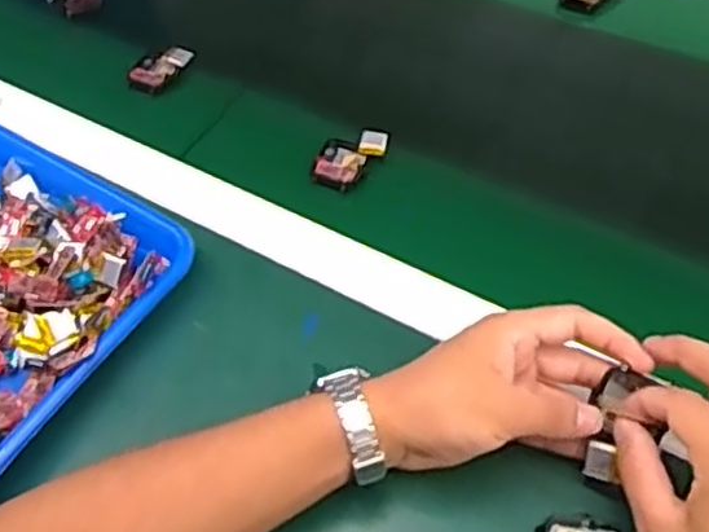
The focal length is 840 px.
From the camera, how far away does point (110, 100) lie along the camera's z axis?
665mm

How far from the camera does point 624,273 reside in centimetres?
62.2

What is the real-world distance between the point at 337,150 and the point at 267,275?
0.413ft

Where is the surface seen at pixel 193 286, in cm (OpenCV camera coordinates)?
(-10.5, 1.3, 54.3)

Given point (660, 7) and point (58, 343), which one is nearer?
point (58, 343)

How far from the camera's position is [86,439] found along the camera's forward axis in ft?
1.61

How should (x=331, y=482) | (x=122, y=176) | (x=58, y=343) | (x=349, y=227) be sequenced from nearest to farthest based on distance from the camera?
1. (x=331, y=482)
2. (x=58, y=343)
3. (x=349, y=227)
4. (x=122, y=176)

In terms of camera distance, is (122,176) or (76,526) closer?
(76,526)

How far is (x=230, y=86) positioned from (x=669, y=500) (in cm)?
43.8

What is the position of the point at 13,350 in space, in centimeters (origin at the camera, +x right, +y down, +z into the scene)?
(-21.3, 5.2, 51.5)

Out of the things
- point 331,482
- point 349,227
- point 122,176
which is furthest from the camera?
point 122,176

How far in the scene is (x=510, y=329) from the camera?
461 millimetres

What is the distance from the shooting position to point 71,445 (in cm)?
48.8

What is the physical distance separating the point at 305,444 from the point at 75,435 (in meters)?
0.15

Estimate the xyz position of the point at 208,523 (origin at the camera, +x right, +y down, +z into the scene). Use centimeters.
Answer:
(-7.2, 12.5, 42.0)

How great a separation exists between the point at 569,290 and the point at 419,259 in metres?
0.11

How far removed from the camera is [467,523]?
47.3cm

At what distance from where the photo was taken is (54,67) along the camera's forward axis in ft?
2.23

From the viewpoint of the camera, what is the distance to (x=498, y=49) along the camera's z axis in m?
0.73

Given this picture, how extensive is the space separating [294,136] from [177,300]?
172 mm

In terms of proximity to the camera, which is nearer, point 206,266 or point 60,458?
point 60,458

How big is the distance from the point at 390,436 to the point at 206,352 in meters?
0.14

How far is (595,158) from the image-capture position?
0.76 metres
